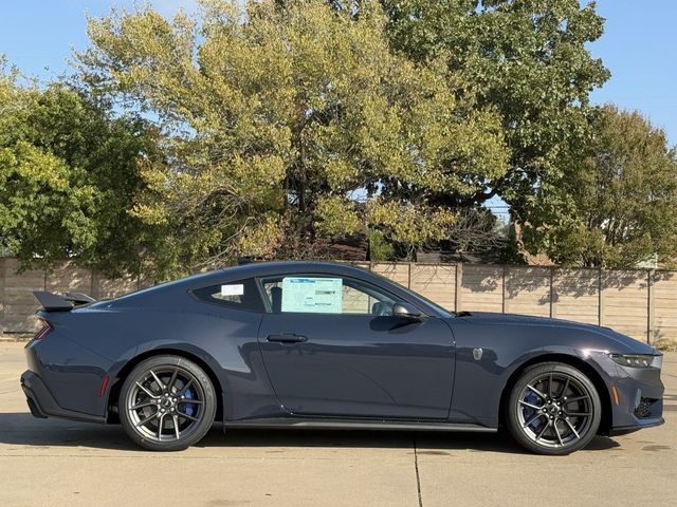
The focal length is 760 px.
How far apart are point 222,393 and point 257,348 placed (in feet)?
1.47

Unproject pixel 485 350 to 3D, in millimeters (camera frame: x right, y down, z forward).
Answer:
(1137, 751, 5922)

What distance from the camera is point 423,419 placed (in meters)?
5.95

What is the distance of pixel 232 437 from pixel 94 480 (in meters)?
1.59

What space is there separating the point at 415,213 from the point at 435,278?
101 inches

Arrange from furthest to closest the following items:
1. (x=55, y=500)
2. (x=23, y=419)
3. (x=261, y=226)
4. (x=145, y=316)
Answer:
(x=261, y=226), (x=23, y=419), (x=145, y=316), (x=55, y=500)

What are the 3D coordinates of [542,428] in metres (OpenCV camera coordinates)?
(1.61, 1.38, 6.02)

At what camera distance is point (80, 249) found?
1848 centimetres

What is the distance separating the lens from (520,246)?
20.9m

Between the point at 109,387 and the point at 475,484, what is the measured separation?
2875 millimetres

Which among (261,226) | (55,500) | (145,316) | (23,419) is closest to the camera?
(55,500)

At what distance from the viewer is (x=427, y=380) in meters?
5.90

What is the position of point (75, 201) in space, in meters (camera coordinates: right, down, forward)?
(-5.86, -1.17, 17.00)

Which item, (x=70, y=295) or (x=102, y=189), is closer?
(x=70, y=295)

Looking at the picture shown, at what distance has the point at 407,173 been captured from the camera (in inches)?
632

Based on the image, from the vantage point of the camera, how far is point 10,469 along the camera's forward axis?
18.3 feet

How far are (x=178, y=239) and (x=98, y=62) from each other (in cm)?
456

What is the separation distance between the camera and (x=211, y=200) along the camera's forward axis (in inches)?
664

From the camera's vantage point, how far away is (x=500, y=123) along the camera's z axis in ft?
59.4

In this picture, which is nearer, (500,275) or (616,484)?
(616,484)

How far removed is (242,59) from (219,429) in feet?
33.0

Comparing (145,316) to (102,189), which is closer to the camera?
(145,316)

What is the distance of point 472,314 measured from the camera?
6496mm
